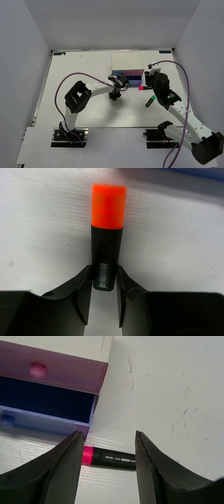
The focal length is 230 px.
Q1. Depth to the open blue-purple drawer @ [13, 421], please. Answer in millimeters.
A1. About 318 mm.

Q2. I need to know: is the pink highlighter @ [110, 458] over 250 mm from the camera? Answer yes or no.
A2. Yes.

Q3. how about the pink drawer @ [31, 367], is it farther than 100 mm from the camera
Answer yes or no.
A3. Yes.

